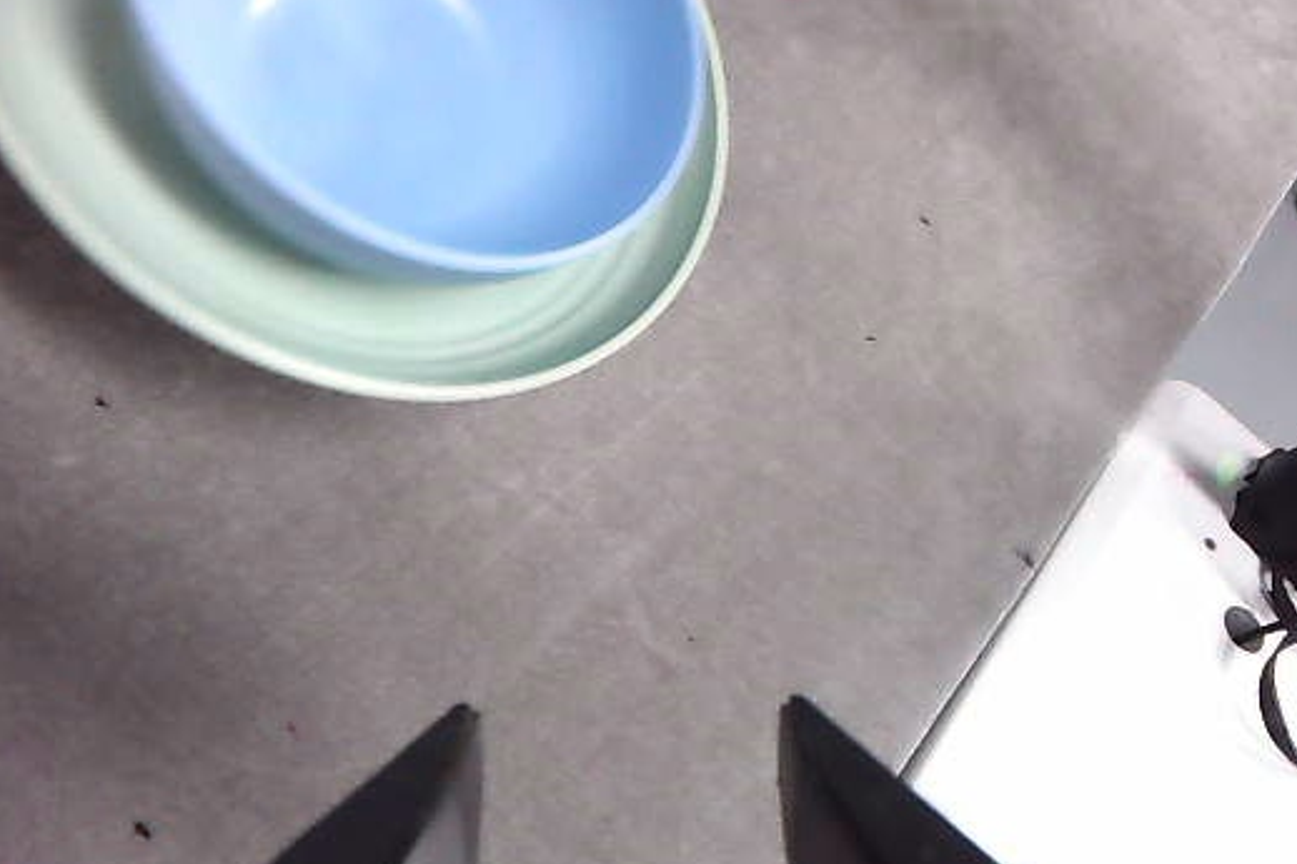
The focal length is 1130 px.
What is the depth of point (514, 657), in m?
0.344
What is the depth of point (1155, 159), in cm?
60.0
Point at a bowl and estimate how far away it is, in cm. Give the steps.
Pixel: (429, 61)
Edges: (146, 67), (704, 67)
Apparent size = 704 − 146 = 558 px
True size ≈ 16.4 cm
Distance from the camera = focal length × true size ÷ apparent size = 1130 × 16.4 ÷ 558 = 33.2 cm
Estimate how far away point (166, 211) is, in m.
0.319
